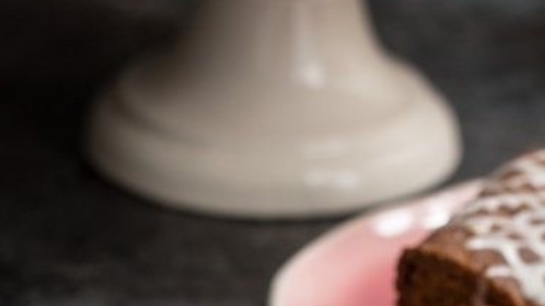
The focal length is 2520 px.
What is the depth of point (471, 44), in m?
0.955
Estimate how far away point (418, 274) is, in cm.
68.9
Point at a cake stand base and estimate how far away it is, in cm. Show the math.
Pixel: (272, 114)
Edges: (90, 120), (451, 111)
Size in pixels = sqrt((451 - 90)^2 + (120 - 111)^2) = 361 px
Physical size ≈ 11.6 cm
Depth = focal length * physical size / size in pixels = 2520 * 11.6 / 361 = 81.0 cm
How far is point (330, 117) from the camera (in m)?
0.809
